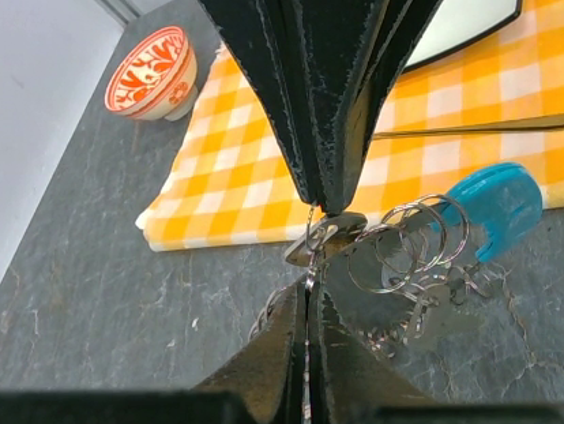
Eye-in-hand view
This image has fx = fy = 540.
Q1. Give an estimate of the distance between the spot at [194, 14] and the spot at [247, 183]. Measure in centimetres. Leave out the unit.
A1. 36.7

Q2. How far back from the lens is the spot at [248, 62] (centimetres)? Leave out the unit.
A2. 10.2

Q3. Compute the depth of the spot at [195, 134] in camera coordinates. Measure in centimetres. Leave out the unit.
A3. 55.1

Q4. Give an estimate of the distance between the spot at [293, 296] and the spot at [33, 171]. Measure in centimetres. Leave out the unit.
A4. 68.3

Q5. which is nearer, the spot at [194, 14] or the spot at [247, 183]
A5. spot at [247, 183]

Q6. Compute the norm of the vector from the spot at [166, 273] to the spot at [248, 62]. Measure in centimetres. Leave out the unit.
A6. 38.6

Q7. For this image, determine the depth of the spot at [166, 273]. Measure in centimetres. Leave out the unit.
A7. 46.8

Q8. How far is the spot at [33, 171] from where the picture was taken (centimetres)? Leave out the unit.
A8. 73.1

